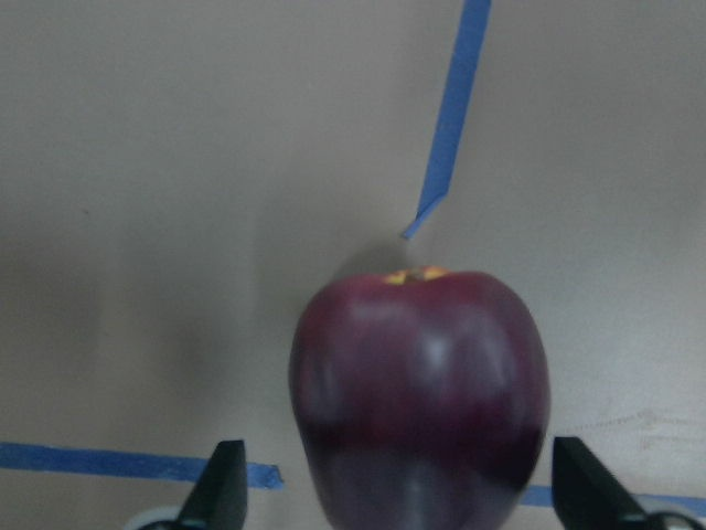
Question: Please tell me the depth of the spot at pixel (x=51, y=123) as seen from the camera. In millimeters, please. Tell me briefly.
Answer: 162 mm or so.

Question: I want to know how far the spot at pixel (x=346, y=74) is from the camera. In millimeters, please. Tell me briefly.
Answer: Depth: 174 mm.

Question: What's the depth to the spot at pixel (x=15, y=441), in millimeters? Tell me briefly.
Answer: Depth: 180 mm.

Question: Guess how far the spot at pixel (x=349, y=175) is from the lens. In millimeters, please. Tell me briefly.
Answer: Maybe 181 mm.

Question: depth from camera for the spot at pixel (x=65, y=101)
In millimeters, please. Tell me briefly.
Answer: Approximately 161 mm.

